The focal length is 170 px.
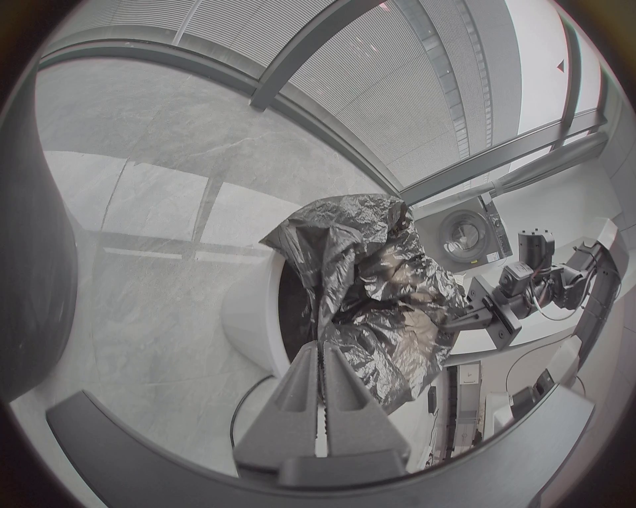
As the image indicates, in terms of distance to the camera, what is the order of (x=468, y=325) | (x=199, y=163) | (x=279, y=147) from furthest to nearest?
(x=279, y=147)
(x=199, y=163)
(x=468, y=325)

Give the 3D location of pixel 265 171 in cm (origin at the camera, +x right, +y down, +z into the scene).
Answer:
(-14.6, -23.1, 44.0)

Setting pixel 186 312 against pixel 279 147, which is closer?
pixel 186 312

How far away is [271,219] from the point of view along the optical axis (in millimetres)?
413

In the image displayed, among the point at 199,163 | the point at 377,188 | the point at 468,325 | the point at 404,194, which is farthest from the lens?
the point at 404,194

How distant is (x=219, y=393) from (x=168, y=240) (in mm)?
281

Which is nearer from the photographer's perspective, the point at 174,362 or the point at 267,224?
the point at 174,362

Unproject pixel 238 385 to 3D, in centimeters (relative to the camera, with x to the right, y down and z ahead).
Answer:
(-14.5, 23.6, 24.5)

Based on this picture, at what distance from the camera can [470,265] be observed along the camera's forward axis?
3.766 feet

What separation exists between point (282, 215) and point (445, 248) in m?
1.469

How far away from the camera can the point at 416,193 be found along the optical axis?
1.337 metres

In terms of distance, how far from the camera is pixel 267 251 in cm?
39.0

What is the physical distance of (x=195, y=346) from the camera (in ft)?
0.740

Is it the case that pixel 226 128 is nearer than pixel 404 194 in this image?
Yes

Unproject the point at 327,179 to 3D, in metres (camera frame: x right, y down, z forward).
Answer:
(0.035, -0.300, 0.647)

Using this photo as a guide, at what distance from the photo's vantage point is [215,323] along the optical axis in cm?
26.5

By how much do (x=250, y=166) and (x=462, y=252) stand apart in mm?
1623

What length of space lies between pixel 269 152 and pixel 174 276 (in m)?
0.430

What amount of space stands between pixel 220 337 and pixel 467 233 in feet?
5.780

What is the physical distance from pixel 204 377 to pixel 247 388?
8.5 cm

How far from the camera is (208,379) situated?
217mm

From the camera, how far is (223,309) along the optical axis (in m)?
0.278

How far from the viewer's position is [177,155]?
274 millimetres
